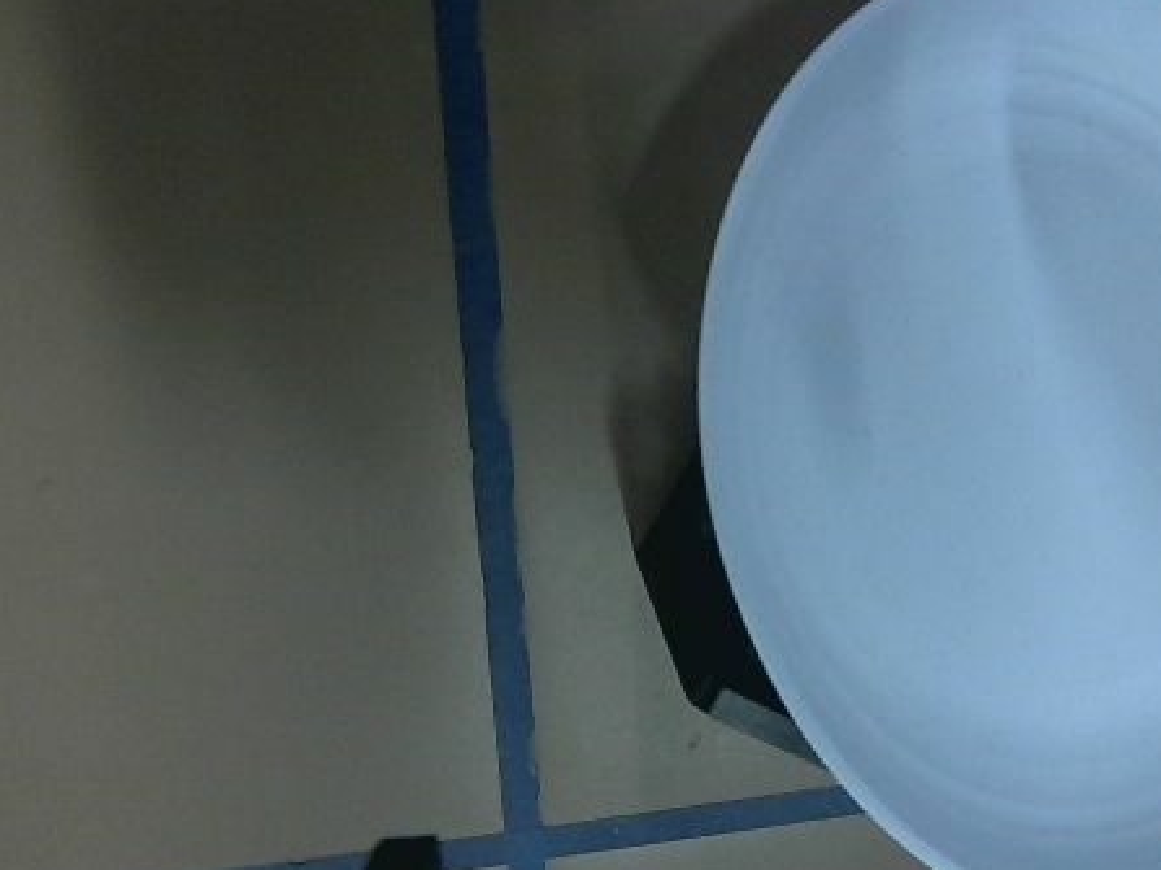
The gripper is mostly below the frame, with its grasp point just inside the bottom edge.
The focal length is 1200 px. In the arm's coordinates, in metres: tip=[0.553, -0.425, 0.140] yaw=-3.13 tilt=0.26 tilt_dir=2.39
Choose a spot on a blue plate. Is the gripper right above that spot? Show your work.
Blue plate: at (1092, 481)
Where the gripper would land: (646, 501)
Offset right in the picture ≈ 0.109 m
Offset up in the picture ≈ 0.003 m
Picture right, in the arm's axes = (cos(yaw), sin(yaw)) = (cos(-3.13), sin(-3.13)) = (-1.000, -0.012)
Picture up, in the arm's axes = (-sin(yaw), cos(yaw)) = (0.012, -1.000)
Move = offset right * picture right + offset up * picture up = 0.109 * (-1.000, -0.012) + 0.003 * (0.012, -1.000) = (-0.109, -0.004) m
Target = tip + move = (0.553, -0.425) + (-0.109, -0.004) = (0.444, -0.429) m
Distance to move = sqrt((-0.109)^2 + (-0.004)^2) = 0.109 m
Lined up (within 0.02 m)? 0.109 >= 0.02, so no
